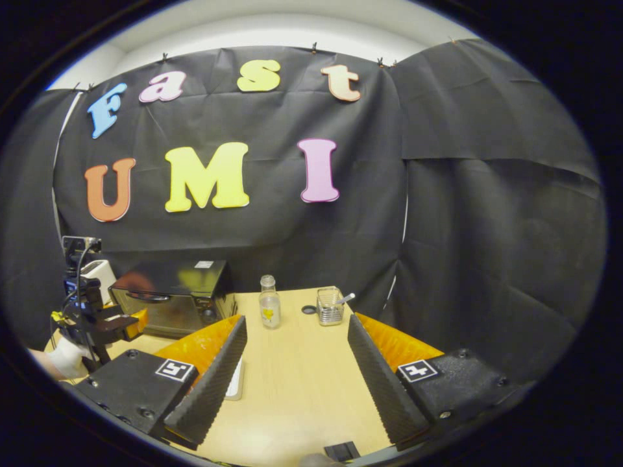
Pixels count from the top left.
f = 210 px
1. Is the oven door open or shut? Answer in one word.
Shut
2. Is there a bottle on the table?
Yes, there is.
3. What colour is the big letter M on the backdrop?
Yellow
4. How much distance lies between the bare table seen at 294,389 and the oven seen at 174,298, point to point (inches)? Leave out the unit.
14.7
